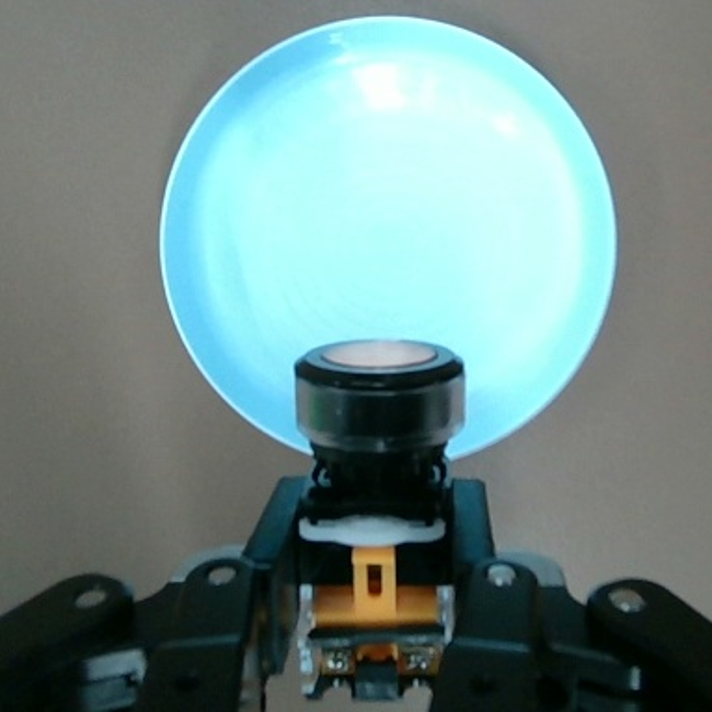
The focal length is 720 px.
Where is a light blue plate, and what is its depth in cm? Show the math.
Position in the image: (387, 181)
Edge pixels: (162, 227), (615, 244)
Apparent size = sqrt((615 - 162)^2 + (244 - 227)^2) = 453 px
True size ≈ 18.5 cm
Distance from the camera = focal length * true size / apparent size = 720 * 18.5 / 453 = 29.4 cm
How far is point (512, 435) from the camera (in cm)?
33.2
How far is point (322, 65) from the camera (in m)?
0.288
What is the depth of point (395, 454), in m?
0.134
